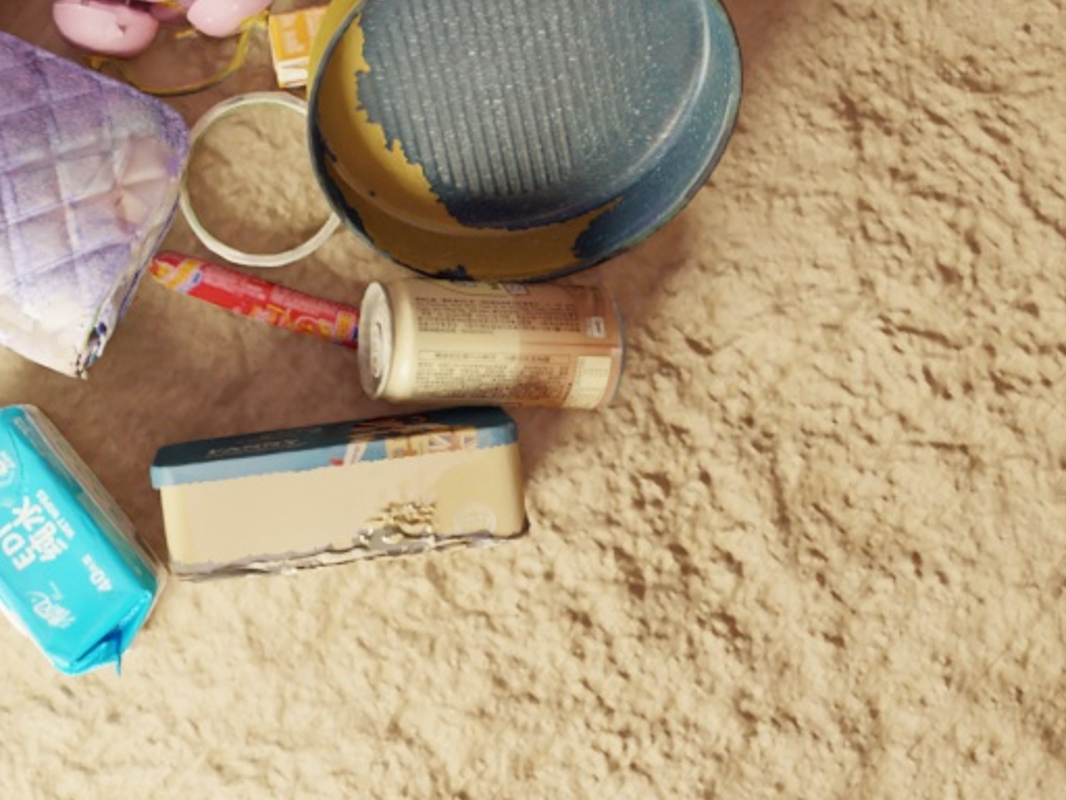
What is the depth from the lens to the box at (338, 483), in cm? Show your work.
Edge pixels: (161, 517), (523, 468)
Actual size parallel to the image plane ≈ 17.0 cm
Size in pixels = √((523 - 161)² + (517 - 468)²) = 365 px
Focal length ≈ 1910 px
Depth = focal length · actual size / size in pixels = 1910 · 17.0 / 365 = 89.0 cm
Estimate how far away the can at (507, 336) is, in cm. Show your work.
Edge pixels: (357, 340), (622, 348)
Actual size parallel to the image plane ≈ 12.4 cm
Size in pixels = √((622 - 357)² + (348 - 340)²) = 265 px
Depth = focal length · actual size / size in pixels = 1910 · 12.4 / 265 = 89.4 cm
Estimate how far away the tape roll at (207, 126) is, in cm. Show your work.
Edge pixels: (259, 91), (259, 268)
Actual size parallel to the image plane ≈ 8.7 cm
Size in pixels = 268 - 91 = 177 px
Depth = focal length · actual size / size in pixels = 1910 · 8.7 / 177 = 93.9 cm
